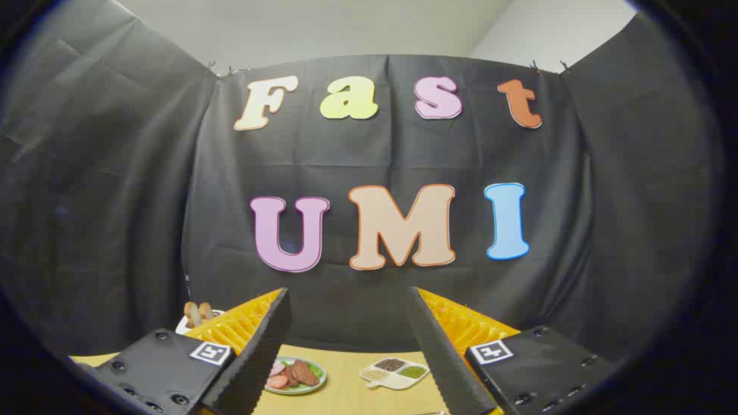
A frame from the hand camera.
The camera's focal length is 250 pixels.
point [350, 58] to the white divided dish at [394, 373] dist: 127 centimeters
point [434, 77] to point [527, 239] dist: 76 centimeters
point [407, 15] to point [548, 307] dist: 245 centimeters
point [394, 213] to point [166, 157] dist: 91 centimeters
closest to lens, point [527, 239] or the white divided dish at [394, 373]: the white divided dish at [394, 373]
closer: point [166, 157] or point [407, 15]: point [166, 157]
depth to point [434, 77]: 81 centimeters
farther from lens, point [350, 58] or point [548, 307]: point [350, 58]
